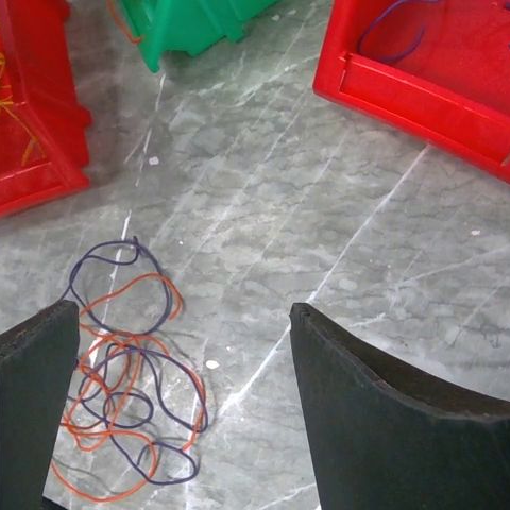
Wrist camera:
### How far does the hand have to reach forward to get level with the knot seen at (129, 351)? (in inches) A rough figure will do. Reply in plain English.
Measured along the approach axis, the fingertips are short of the knot seen at (129, 351) by 3 inches.

